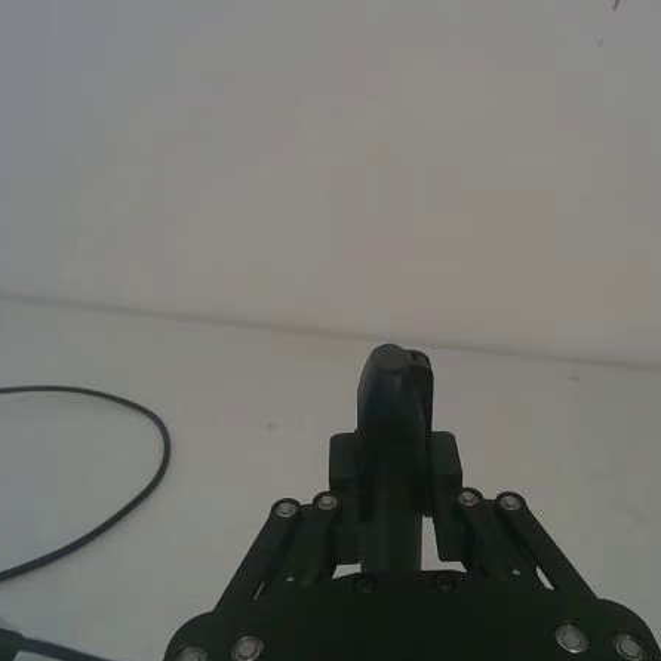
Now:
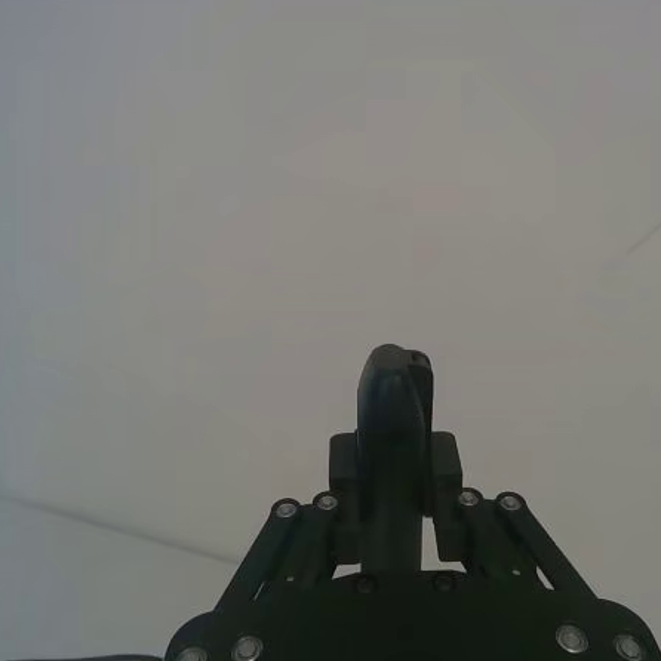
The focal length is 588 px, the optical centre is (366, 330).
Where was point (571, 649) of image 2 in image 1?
on the gripper
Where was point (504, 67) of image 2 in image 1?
out of view
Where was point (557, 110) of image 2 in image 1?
out of view
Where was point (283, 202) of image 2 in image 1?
out of view
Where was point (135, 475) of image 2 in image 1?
[28, 236]
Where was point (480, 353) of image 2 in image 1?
[394, 57]
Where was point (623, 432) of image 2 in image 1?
[536, 133]
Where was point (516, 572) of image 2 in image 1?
on the gripper
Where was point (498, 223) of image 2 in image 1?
out of view
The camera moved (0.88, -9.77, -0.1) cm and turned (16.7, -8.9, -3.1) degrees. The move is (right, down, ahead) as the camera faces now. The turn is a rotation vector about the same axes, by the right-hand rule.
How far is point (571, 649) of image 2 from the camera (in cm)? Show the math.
Match in image 1: it moves with the camera, so can't triangulate
Depth by eye ≈ 9.7 cm
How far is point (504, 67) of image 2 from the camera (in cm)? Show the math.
Match in image 1: out of view, so can't triangulate
Depth by eye ≈ 49.2 cm
